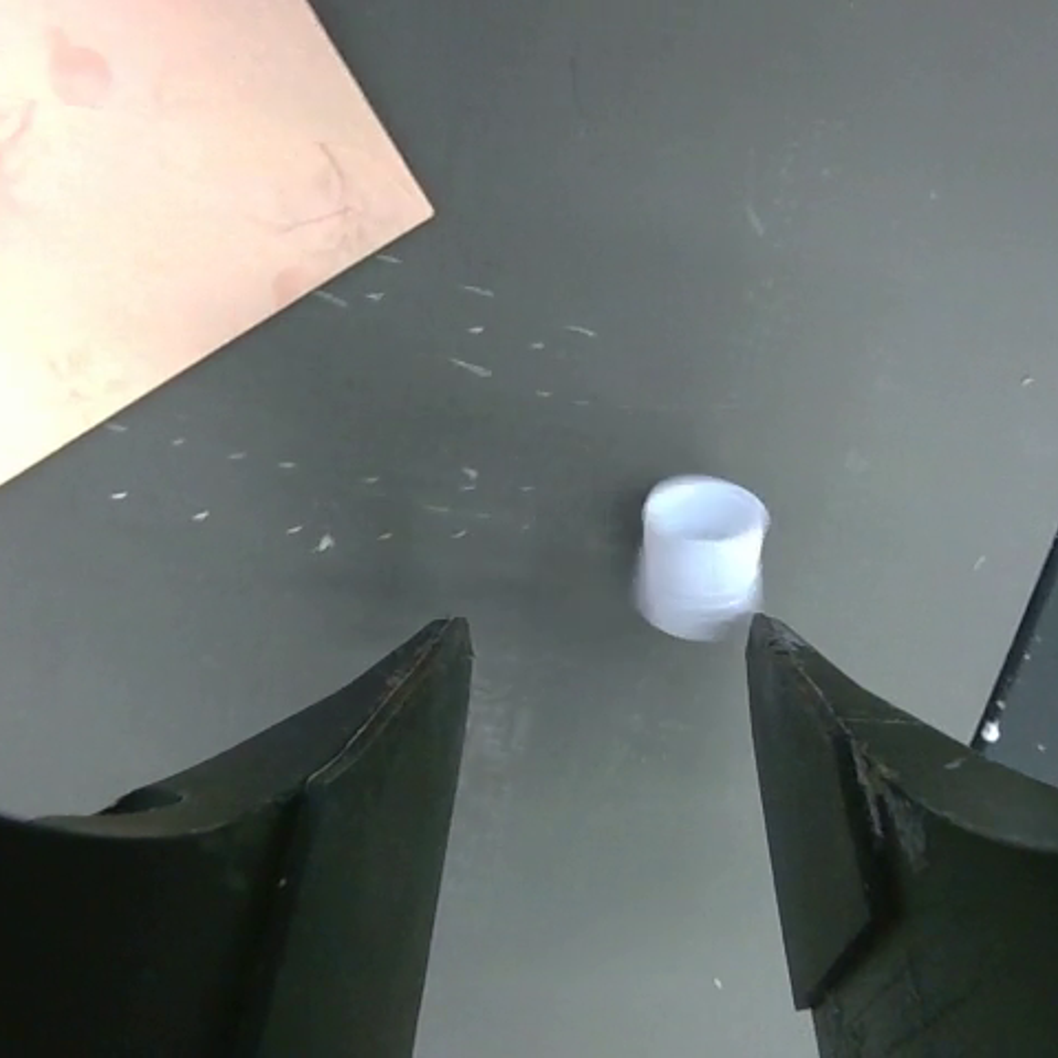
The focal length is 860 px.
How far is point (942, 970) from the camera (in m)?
0.07
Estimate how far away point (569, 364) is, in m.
0.15
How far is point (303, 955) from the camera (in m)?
0.07
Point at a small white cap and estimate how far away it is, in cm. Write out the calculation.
Location: (704, 527)
Edges: (692, 637), (710, 479)
Apparent size = sqrt((710 - 692)**2 + (637 - 479)**2) = 159 px
True size ~ 2.9 cm
Depth = focal length * true size / apparent size = 860 * 2.9 / 159 = 15.7 cm
